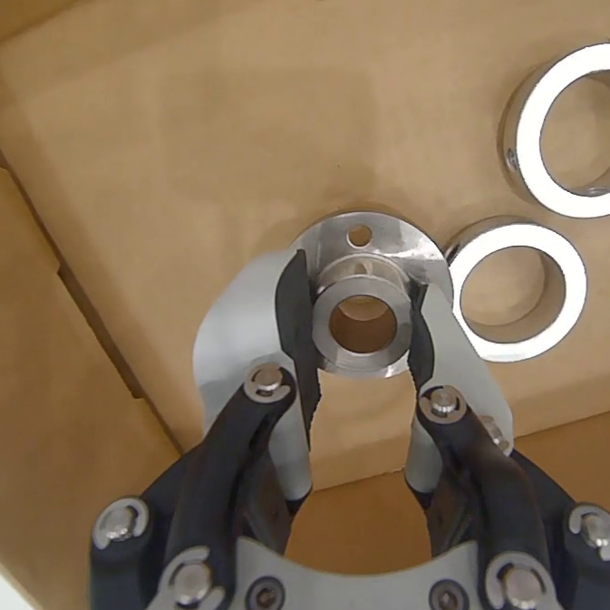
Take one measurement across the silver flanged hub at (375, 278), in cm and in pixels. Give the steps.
Real size: about 5.3 cm
Edges: (362, 211), (395, 374)
Apparent size = sqrt((395 - 362)^2 + (374 - 211)^2) = 166 px
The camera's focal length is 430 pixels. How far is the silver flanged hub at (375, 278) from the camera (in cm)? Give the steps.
Depth = focal length * real size / apparent size = 430 * 5.3 / 166 = 13.7 cm
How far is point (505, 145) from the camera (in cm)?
13.6
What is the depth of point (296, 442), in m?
0.092
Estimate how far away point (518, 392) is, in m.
0.174
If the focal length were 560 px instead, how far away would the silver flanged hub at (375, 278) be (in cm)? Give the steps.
Depth = focal length * real size / apparent size = 560 * 5.3 / 166 = 17.9 cm
